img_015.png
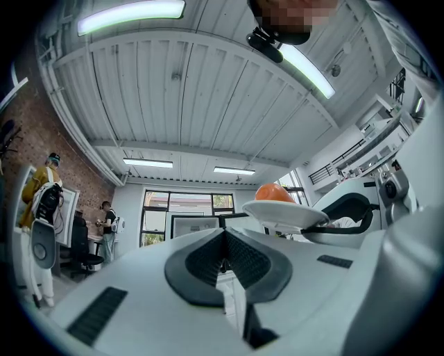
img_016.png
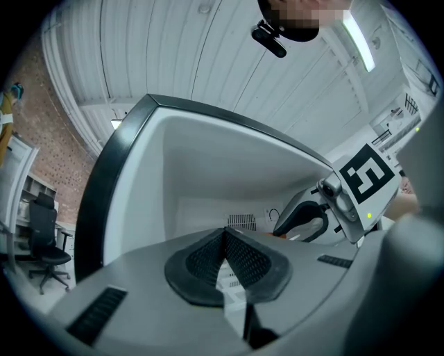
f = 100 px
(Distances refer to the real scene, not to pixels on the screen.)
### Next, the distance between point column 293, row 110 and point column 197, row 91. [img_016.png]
1.71 metres or so.

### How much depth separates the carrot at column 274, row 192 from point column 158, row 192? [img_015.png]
Approximately 3.56 metres.

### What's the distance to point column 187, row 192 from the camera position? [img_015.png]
Roughly 4.04 metres from the viewpoint.

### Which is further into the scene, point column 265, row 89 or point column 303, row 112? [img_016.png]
Point column 303, row 112 is deeper.

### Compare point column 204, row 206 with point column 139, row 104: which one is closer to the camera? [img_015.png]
Point column 139, row 104 is closest.

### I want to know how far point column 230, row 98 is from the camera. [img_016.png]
Around 1.43 metres.

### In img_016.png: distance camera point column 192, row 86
Roughly 1.21 metres.

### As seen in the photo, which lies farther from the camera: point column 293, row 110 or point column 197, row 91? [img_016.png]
Point column 293, row 110 is deeper.

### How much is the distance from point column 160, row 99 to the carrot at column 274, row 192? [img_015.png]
Best guess: 2.00 metres.

